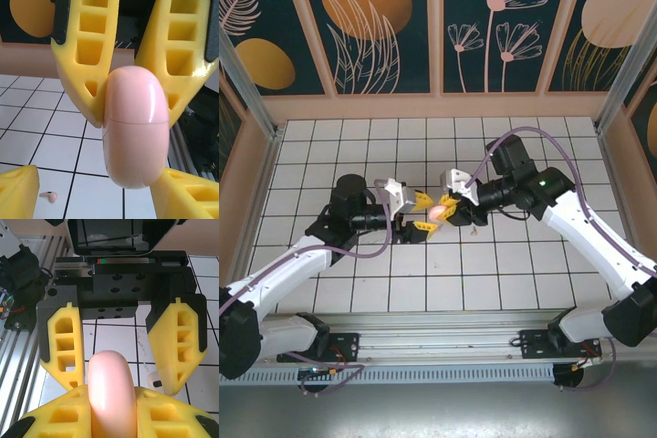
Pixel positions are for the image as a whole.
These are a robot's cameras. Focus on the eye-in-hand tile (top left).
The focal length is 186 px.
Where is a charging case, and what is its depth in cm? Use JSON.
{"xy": [135, 130], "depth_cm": 5.7}
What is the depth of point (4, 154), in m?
0.416
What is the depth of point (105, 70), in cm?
7.4
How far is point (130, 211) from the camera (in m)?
0.320
